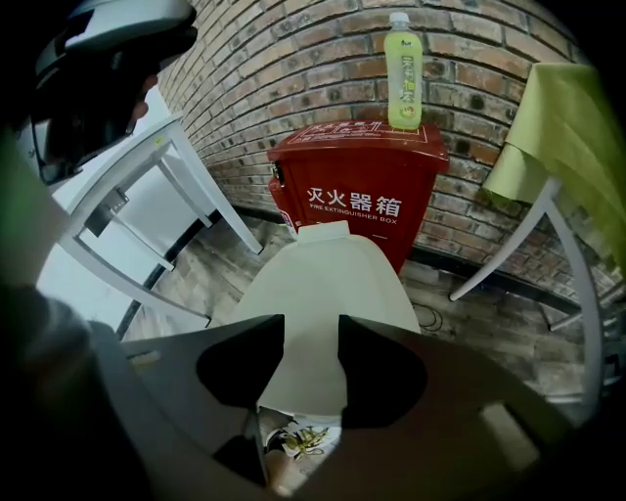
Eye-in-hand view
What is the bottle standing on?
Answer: The red fire extinguisher box
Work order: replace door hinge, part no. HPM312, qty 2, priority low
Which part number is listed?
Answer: The part number listed is HPM312.
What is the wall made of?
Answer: The wall seems to be made of bricks.
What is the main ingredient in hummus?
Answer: Chickpeas
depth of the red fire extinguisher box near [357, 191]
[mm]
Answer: 279 mm
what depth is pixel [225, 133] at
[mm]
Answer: 558 mm
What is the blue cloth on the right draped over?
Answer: The cloth is yellow-green, not blue, and it is draped over something with white legs.
